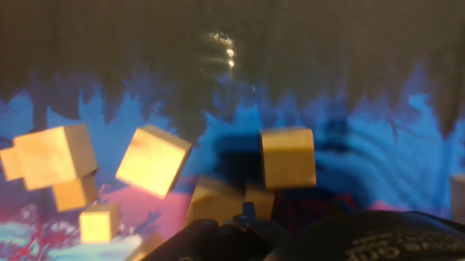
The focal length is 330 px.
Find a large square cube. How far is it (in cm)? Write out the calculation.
Location: (288, 151)
Opposite edges: (286, 129), (290, 188)
Apparent size = sqrt((290 - 286)**2 + (188 - 129)**2) = 59 px
True size ~ 5.7 cm
Distance = focal length * true size / apparent size = 330 * 5.7 / 59 = 31.9 cm
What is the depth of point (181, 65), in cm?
34.9
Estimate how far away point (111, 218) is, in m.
0.337
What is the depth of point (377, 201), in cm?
36.8
